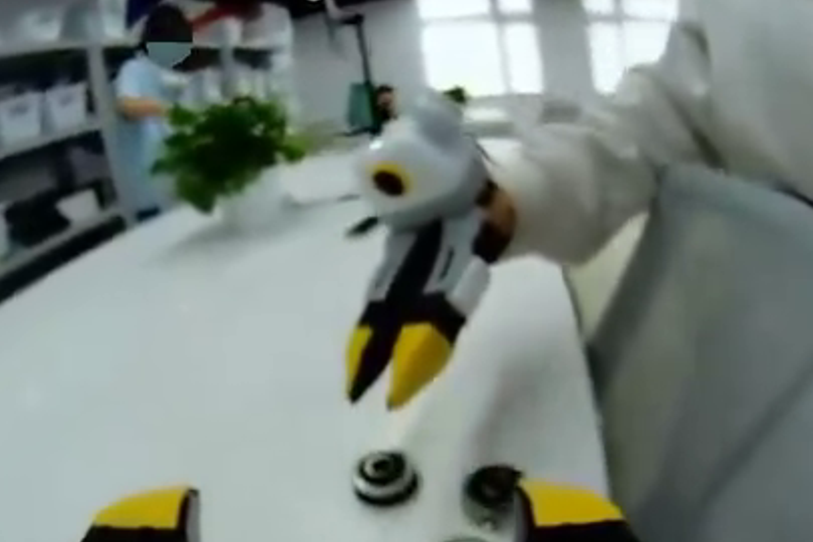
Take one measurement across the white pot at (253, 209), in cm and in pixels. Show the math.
True size ≈ 14.1 cm
Edge pixels: (228, 224), (281, 188)
Apparent size = √((281 - 228)² + (224 - 188)²) = 64 px
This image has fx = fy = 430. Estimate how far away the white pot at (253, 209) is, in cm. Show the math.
Distance from the camera = focal length · true size / apparent size = 430 · 14.1 / 64 = 94.7 cm
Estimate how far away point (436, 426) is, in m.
0.30
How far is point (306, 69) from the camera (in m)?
4.58
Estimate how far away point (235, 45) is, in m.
3.28
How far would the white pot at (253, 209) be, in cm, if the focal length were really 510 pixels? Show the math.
Distance from the camera = focal length · true size / apparent size = 510 · 14.1 / 64 = 112.4 cm
